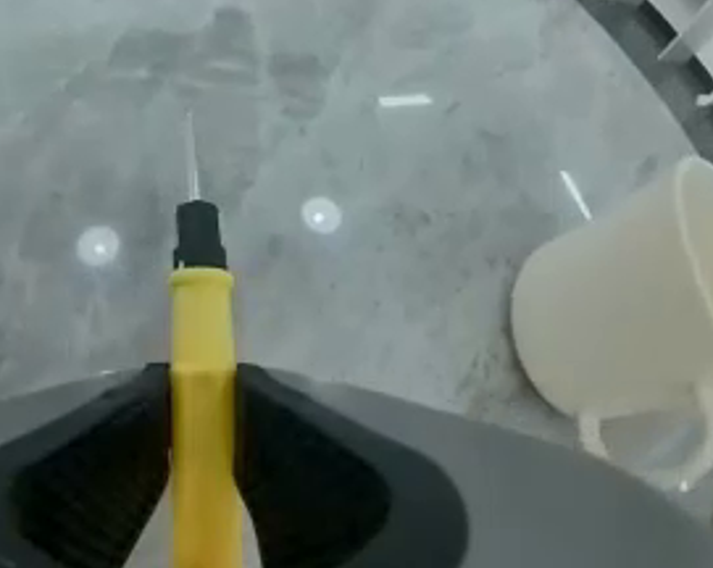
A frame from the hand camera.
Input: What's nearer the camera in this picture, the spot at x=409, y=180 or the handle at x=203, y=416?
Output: The nearer one is the handle at x=203, y=416.
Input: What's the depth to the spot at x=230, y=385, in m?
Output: The camera is 0.109 m from the spot at x=230, y=385.
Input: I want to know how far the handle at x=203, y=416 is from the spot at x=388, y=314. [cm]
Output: ~10.0 cm
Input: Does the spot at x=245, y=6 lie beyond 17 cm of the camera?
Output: yes
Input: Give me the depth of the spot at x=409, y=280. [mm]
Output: Roughly 196 mm.
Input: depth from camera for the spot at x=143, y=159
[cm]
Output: I'd say 16.2 cm.
